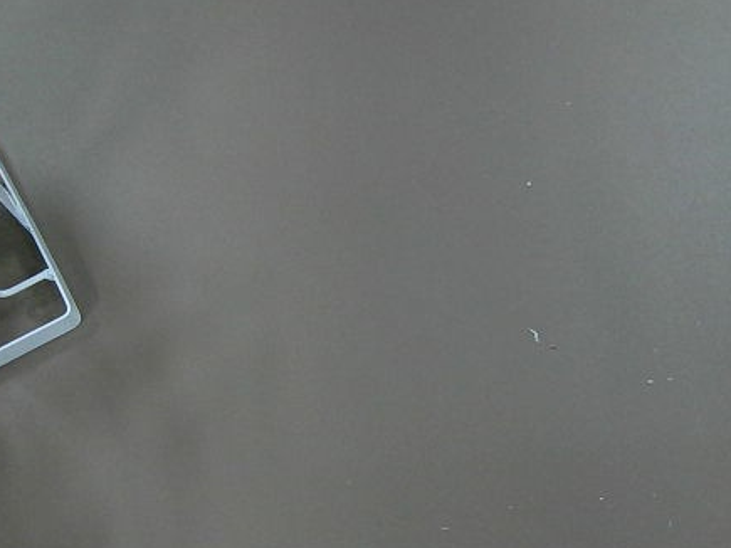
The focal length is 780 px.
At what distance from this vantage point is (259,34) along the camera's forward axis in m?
0.465

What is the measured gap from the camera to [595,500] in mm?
354

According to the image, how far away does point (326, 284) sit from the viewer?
1.313 feet

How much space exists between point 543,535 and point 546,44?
278mm

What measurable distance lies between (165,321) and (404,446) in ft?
0.438

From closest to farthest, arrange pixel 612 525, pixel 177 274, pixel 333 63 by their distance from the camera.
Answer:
pixel 612 525 → pixel 177 274 → pixel 333 63

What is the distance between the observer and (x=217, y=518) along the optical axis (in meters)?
0.354

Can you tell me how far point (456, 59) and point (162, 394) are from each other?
247 millimetres

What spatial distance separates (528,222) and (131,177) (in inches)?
8.34

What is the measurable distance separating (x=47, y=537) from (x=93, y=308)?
110mm

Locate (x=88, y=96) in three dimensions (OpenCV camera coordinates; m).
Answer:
(-0.153, -0.098, 0.449)

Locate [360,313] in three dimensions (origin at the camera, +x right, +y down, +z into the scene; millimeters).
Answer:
(-2, 20, 393)

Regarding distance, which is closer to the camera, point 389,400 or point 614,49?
point 389,400

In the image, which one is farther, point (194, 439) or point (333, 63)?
point (333, 63)

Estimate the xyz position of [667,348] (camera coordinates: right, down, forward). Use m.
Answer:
(0.152, 0.037, 0.383)

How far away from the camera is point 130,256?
40.8 cm

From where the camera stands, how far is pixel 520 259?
40.4 cm

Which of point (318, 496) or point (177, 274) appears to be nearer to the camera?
point (318, 496)

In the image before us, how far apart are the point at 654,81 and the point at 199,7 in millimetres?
268

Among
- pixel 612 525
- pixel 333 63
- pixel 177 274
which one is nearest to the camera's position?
pixel 612 525

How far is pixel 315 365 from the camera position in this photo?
0.383m

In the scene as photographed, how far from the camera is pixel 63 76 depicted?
1.490 ft

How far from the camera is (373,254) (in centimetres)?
40.7
